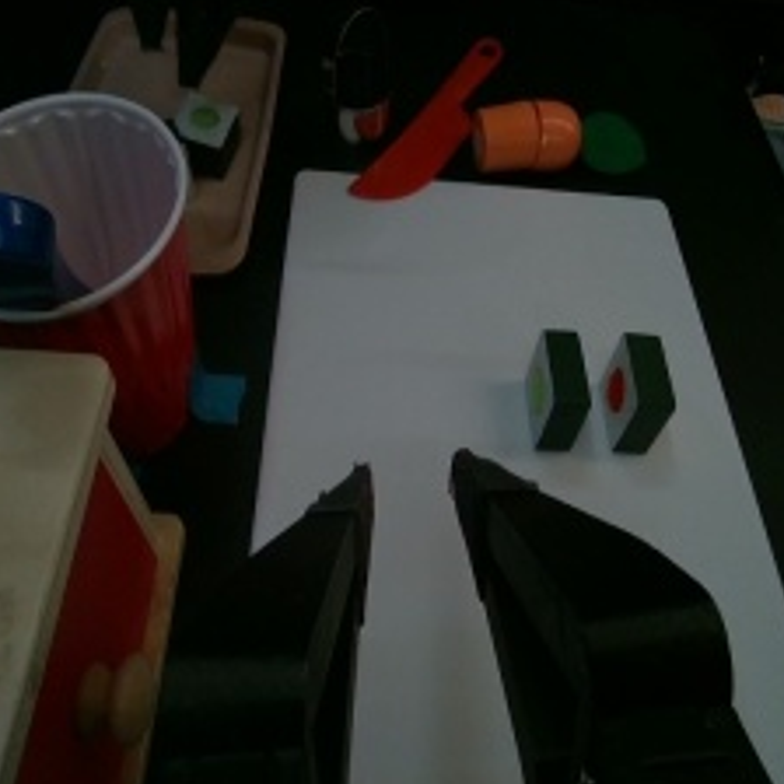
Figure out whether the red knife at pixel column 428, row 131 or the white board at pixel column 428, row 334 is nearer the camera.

white board

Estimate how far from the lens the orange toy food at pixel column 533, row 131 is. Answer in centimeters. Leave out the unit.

35

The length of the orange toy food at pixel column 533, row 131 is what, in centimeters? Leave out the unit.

7

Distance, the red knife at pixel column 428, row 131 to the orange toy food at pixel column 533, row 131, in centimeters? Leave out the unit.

7

